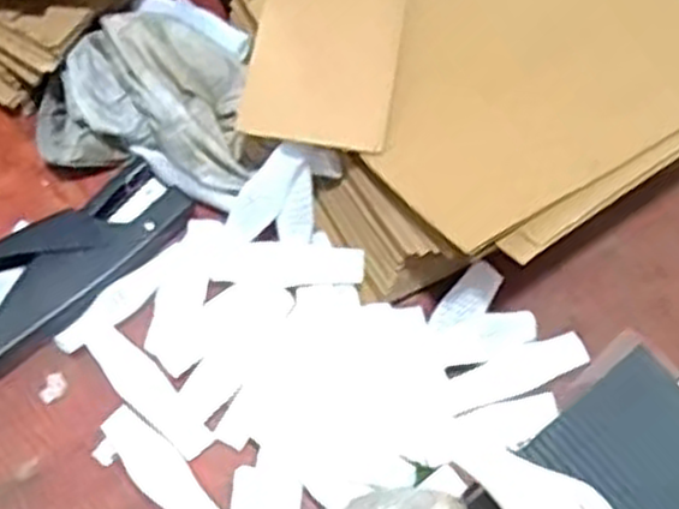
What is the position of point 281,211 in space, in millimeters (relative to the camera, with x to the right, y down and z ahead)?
(-34, -25, 544)

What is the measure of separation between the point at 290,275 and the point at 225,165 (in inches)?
3.06

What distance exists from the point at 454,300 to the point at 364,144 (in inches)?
4.45

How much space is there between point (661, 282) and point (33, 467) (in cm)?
38.5

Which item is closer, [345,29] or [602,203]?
[602,203]

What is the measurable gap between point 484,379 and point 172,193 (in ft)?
0.71

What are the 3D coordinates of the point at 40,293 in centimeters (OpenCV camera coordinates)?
(-17.5, 2.3, 54.5)

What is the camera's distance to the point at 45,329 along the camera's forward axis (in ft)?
1.78

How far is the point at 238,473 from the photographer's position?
1.664 feet

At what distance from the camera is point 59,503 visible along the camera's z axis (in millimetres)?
514

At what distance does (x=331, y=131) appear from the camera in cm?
50.1

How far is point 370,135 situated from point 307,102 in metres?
0.04

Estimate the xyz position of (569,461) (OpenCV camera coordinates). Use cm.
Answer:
(8.6, 7.8, 34.9)

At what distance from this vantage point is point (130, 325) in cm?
54.9

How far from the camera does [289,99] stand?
0.50 meters

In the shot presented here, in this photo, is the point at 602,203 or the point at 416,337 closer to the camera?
the point at 602,203

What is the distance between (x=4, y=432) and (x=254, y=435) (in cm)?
14.3

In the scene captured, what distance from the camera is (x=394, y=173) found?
497 mm

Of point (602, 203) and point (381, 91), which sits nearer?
point (602, 203)

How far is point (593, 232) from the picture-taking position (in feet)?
1.90

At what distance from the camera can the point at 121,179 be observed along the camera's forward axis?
1.865 ft
